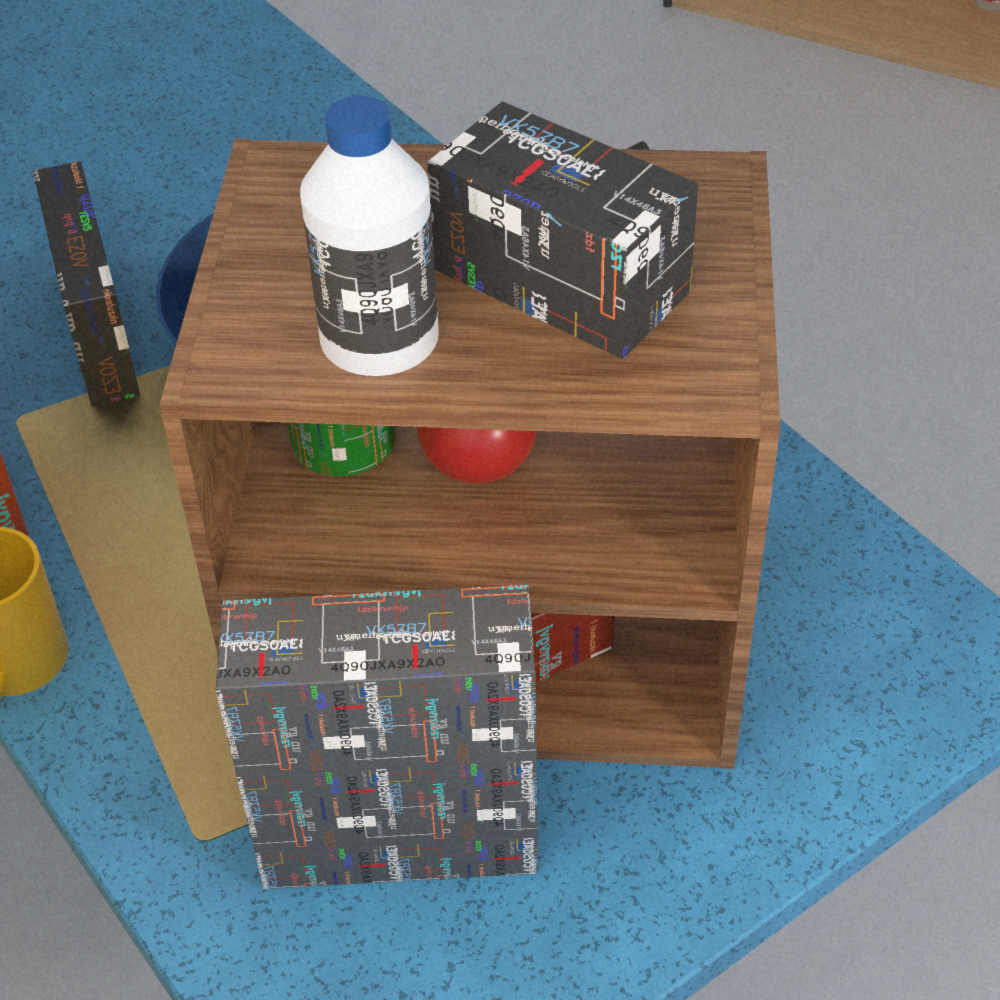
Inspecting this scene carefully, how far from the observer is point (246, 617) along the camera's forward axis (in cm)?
91.6

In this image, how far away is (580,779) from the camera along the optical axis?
1081 mm

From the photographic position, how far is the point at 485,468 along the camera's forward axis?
1.003 m

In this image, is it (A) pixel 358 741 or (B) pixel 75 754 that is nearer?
(A) pixel 358 741

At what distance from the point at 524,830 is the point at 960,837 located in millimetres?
870

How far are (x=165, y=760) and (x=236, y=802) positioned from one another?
0.057 metres

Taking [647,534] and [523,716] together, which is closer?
[523,716]

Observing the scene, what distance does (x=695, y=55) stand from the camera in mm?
2650

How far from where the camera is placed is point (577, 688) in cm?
111.4

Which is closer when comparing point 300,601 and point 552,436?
point 300,601

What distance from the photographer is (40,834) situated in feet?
5.780

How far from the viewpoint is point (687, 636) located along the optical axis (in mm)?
1140

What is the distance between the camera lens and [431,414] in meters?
0.872

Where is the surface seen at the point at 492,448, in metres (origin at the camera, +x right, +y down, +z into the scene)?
(-0.004, -0.029, 0.995)

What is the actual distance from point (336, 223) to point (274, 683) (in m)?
0.234

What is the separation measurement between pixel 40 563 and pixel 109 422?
8.82 inches

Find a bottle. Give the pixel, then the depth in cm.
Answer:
[370, 244], 82.8 cm

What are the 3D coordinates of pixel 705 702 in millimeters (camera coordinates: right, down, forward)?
(129, 127, 1105)
